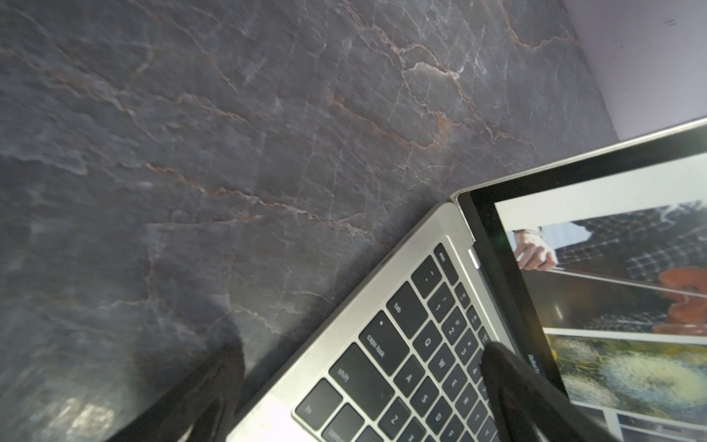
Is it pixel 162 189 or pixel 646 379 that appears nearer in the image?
pixel 162 189

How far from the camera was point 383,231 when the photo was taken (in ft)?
0.415

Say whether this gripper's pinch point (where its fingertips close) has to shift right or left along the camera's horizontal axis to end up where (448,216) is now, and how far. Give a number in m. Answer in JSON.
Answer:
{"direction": "right", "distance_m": 0.050}

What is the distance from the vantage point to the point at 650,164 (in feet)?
0.306

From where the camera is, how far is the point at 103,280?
7.8cm

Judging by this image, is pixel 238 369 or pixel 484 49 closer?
pixel 238 369

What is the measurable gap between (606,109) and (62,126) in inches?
14.63

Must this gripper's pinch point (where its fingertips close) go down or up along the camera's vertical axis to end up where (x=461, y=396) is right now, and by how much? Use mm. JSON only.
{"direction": "down", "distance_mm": 54}

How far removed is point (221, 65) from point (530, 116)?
0.196m

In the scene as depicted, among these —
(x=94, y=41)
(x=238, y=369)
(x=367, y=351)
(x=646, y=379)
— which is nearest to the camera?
(x=94, y=41)

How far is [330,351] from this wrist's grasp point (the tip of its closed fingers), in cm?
1.7

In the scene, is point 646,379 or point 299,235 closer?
point 299,235

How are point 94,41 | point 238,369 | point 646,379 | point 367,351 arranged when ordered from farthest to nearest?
point 646,379 → point 367,351 → point 238,369 → point 94,41

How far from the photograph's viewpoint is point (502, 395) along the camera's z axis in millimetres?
76

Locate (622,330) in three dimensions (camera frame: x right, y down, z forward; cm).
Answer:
(14.2, 5.6, 13.2)

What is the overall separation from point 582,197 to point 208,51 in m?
0.161

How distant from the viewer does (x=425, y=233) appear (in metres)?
0.128

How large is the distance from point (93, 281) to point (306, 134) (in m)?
0.084

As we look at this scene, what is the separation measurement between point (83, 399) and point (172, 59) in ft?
0.347

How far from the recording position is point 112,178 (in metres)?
0.078

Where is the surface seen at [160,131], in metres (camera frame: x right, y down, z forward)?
(-0.065, -0.027, 0.082)

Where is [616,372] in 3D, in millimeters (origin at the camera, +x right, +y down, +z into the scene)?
(154, 85, 146)

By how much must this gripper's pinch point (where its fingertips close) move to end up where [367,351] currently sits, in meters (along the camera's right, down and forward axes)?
(0.005, 0.009, 0.022)

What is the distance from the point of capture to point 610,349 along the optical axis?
14.1 centimetres

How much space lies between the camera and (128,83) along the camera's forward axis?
0.255 ft

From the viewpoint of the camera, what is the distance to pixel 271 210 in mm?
100
